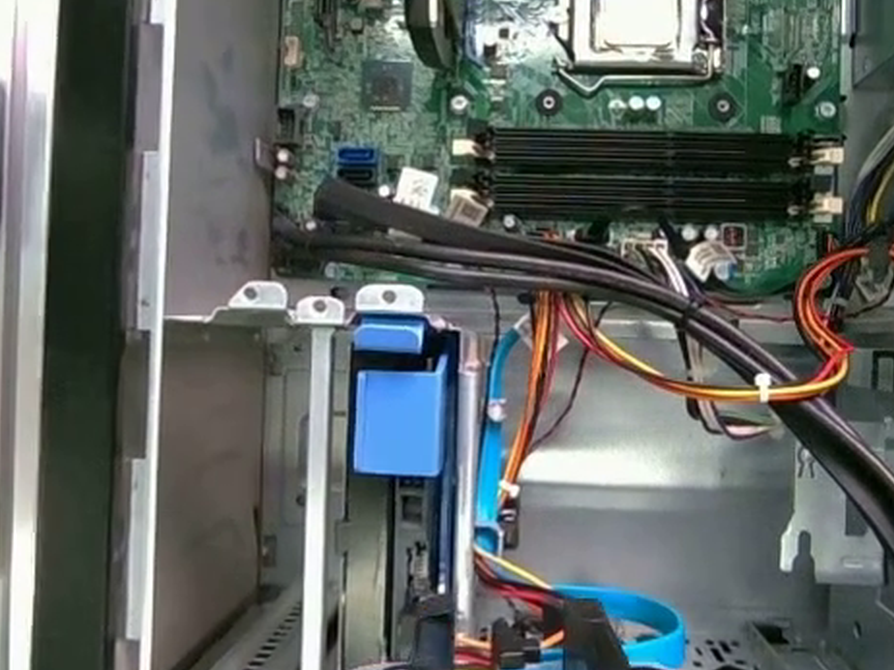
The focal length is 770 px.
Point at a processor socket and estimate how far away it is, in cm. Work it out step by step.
Pixel: (645, 20)
Opposite edges: (562, 21), (722, 21)
Size in pixels = 722 − 562 = 160 px
Physical size ≈ 6.9 cm
Distance from the camera = focal length × physical size / size in pixels = 770 × 6.9 / 160 = 33.2 cm
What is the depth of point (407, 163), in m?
0.338
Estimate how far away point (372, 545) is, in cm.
19.9
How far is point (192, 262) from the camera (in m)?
0.268
